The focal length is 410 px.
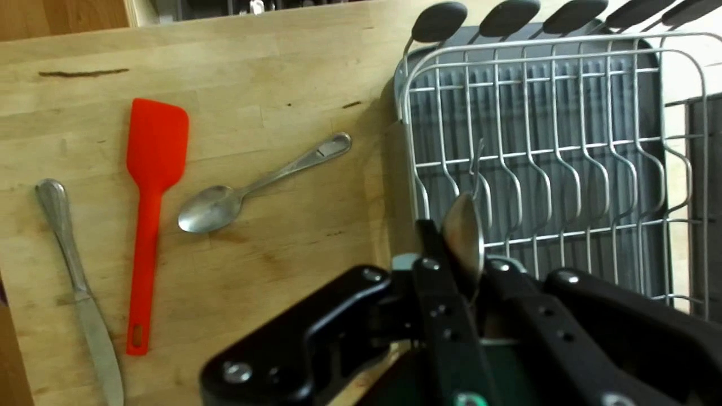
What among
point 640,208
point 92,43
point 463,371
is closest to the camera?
point 463,371

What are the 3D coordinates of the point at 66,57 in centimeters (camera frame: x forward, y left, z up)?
(40.4, 29.0, 14.3)

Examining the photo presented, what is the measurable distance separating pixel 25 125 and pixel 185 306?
0.775 feet

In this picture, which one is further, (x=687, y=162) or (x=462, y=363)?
(x=687, y=162)

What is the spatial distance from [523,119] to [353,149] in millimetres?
180

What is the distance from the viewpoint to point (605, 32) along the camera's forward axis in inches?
15.82

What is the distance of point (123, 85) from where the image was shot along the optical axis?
41.3 centimetres

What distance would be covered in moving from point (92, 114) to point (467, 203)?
412 mm

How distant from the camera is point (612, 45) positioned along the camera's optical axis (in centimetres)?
42.7

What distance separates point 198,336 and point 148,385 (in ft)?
0.24

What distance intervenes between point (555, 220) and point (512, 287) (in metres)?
0.36

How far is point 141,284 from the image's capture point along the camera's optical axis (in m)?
0.42

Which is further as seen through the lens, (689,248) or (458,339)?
(689,248)

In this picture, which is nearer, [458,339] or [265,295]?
[458,339]

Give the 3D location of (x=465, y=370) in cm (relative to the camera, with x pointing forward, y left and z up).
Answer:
(7.6, -1.9, -3.0)

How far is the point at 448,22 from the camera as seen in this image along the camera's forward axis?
0.33 m

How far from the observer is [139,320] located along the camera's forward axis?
42.7 cm

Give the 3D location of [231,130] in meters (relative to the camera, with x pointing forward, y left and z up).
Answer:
(0.431, 0.138, 0.077)

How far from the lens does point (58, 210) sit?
1.350 feet

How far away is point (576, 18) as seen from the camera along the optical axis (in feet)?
1.15

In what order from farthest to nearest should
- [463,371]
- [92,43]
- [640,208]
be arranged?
1. [640,208]
2. [92,43]
3. [463,371]

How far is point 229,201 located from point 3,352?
133.9cm

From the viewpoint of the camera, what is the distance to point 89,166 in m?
0.42
